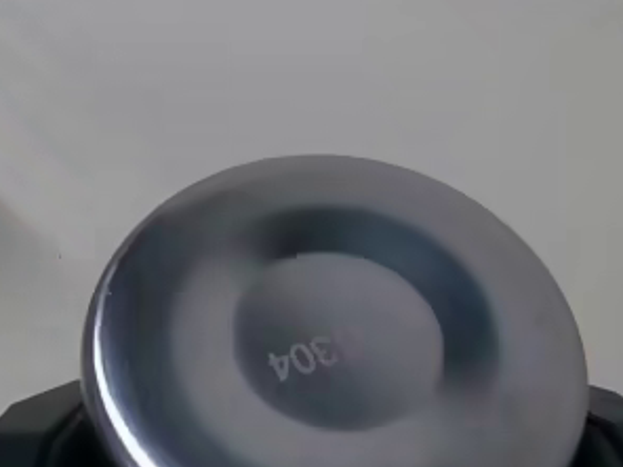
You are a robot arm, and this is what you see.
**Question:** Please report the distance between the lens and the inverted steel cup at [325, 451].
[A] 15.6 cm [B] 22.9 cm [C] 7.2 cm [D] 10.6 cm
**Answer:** C

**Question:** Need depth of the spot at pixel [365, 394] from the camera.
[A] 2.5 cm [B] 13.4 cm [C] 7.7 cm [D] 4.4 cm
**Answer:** C

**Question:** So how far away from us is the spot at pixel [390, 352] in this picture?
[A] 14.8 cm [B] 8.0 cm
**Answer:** B

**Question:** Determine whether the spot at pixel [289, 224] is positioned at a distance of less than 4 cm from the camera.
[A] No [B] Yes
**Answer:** A

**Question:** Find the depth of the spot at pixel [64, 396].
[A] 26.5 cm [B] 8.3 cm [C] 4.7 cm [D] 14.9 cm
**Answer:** B

